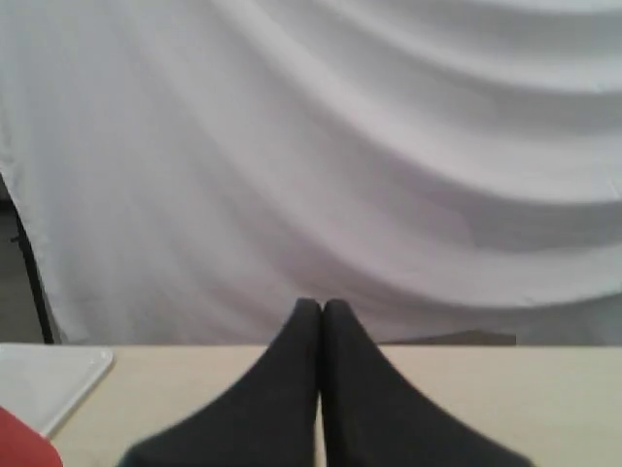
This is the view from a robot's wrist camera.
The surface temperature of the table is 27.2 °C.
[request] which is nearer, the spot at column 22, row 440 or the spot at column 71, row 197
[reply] Pretty sure it's the spot at column 22, row 440.
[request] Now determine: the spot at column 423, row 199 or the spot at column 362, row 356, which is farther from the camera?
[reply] The spot at column 423, row 199.
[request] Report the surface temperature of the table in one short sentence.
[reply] The table's surface temperature is 27.2 °C.
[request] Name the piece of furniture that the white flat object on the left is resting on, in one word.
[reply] Table
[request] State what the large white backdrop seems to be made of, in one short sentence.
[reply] It seems to be made of fabric.
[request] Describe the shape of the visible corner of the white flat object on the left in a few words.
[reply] A rounded corner
